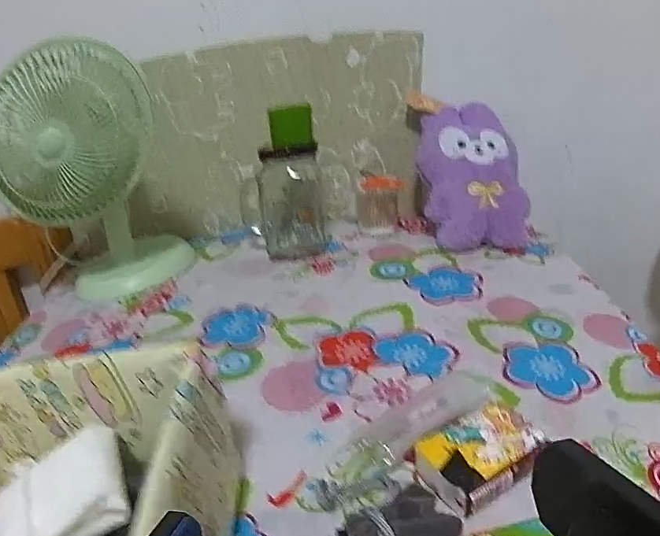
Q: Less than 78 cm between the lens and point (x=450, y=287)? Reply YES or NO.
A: YES
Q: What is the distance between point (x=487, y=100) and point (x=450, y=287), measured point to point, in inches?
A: Around 13 in.
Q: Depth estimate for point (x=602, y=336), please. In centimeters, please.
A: Point (x=602, y=336) sits about 39 cm away.
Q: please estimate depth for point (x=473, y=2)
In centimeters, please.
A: 60 cm from the camera.
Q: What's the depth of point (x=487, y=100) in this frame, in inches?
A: Roughly 26 in from the viewpoint.
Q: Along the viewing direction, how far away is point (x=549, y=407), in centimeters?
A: 31 cm or so.
